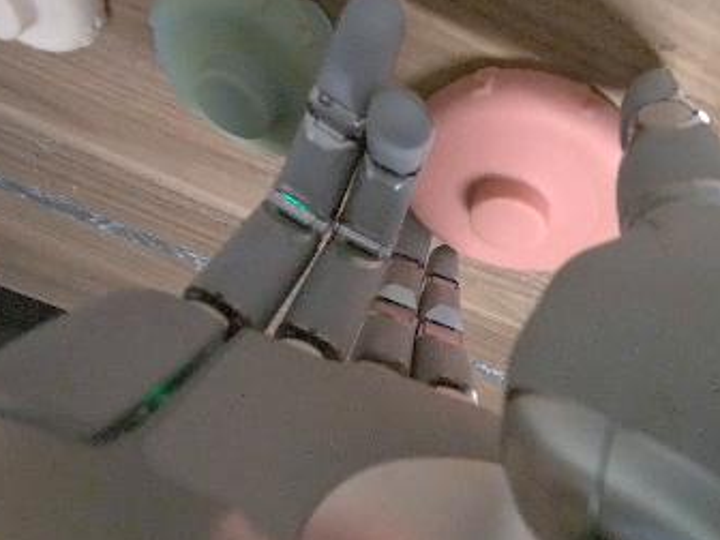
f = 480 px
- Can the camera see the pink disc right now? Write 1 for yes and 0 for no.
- 1
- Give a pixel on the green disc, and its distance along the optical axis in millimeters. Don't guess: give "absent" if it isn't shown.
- (236, 43), 138 mm
